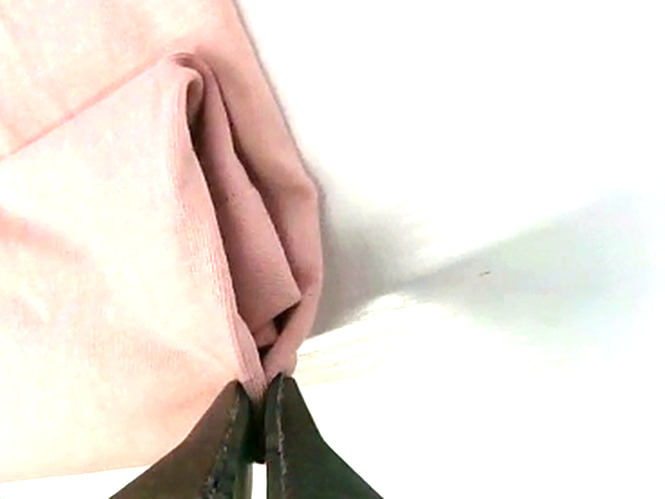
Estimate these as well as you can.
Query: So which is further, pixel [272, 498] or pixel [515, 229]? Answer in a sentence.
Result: In this photo, of pixel [272, 498] and pixel [515, 229], the more distant one is pixel [515, 229].
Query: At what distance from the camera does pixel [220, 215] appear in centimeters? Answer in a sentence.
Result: Seen from the camera, pixel [220, 215] lies at a depth of 15.0 cm.
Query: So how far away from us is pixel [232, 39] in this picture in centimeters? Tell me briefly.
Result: The camera depth at pixel [232, 39] is 15.0 cm.
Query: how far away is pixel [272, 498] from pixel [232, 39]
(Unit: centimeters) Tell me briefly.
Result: Straight-line distance, pixel [232, 39] to pixel [272, 498]: 9.8 cm.
